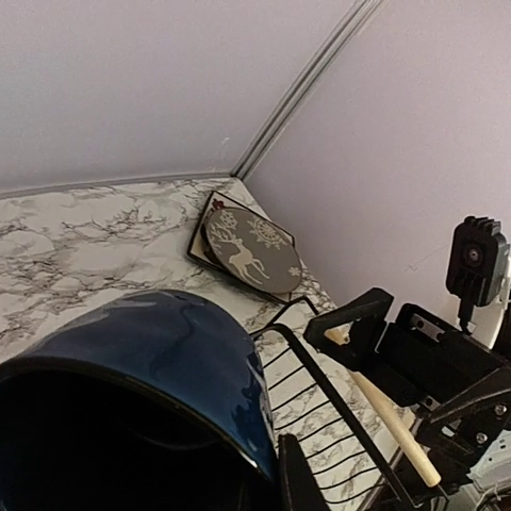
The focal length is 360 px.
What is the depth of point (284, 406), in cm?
53.1
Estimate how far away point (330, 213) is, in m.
0.78
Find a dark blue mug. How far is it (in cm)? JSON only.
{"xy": [135, 409], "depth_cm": 14.8}
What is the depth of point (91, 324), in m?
0.09
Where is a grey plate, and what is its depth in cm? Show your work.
Pixel: (253, 250)
Opposite edges: (210, 217), (298, 283)
Size in the image = sqrt((298 - 210)^2 + (283 - 217)^2) = 110 px
Real size: about 21.1 cm
Depth = focal length * real size / size in the image = 360 * 21.1 / 110 = 69.1 cm
